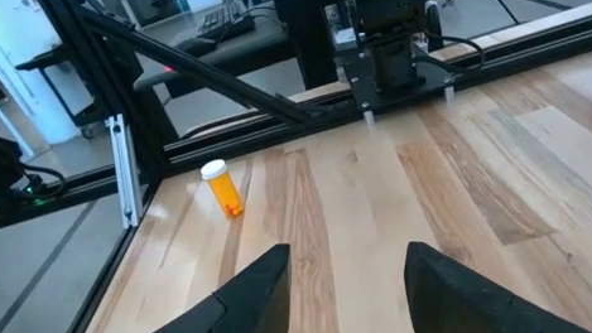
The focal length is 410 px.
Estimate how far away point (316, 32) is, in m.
0.891
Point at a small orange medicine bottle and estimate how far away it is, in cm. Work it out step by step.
Location: (213, 170)
Edge pixels: (210, 161), (234, 216)
Size in the image = √((234 − 210)² + (216 − 161)²) = 60 px
Actual size ≈ 6.5 cm
Distance from the camera = focal length × actual size / size in the image = 410 × 6.5 / 60 = 44.4 cm
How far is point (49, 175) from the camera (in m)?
0.656
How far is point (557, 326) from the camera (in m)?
0.063
